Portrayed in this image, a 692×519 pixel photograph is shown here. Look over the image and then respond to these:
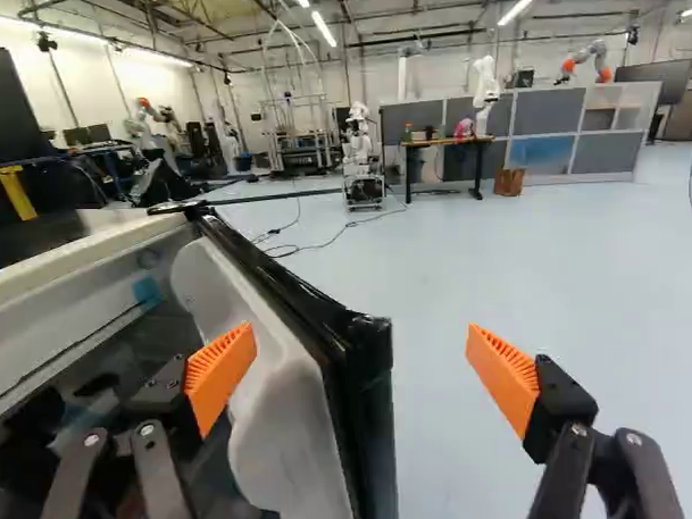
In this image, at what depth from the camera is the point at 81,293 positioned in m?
0.408

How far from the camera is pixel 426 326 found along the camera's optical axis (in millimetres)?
1380

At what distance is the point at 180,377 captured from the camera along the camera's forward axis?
0.126m

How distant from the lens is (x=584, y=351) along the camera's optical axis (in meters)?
1.121

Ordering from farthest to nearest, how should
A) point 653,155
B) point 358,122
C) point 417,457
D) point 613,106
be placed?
point 653,155 > point 613,106 > point 358,122 > point 417,457

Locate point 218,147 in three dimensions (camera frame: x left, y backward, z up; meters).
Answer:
(3.911, -8.743, 3.462)

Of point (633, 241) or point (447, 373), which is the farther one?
point (633, 241)

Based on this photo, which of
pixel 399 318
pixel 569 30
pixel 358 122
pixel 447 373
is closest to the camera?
pixel 447 373

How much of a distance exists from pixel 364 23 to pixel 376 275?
8404 mm

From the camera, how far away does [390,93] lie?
7.962m

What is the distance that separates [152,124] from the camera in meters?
5.097

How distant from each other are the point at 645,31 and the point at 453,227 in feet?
29.016

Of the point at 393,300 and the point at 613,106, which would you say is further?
the point at 613,106

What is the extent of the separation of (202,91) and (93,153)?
4.139m

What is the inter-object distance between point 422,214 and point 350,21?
724.1 centimetres

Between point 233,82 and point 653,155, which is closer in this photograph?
point 653,155

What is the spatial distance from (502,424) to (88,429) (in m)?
1.133

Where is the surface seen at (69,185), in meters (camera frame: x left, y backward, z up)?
(3.381, -3.486, 0.903)

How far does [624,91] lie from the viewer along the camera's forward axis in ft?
10.246

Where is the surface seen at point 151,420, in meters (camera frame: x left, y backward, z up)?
(0.073, -0.104, -0.061)

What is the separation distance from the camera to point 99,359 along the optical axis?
2.221ft

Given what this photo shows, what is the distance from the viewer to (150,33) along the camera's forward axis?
6465mm

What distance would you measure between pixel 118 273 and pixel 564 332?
167.3 centimetres
